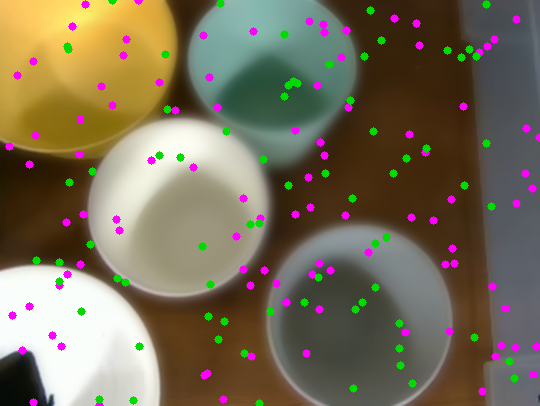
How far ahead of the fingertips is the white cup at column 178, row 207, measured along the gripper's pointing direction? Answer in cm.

19.8

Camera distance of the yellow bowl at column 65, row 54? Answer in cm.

32.7

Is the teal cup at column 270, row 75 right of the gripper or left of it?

left

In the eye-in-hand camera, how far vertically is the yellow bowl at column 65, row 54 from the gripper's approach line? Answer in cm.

up by 0.6

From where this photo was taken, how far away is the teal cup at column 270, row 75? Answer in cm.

31.7

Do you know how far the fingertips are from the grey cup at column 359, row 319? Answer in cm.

20.4

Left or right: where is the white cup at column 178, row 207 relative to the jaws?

left

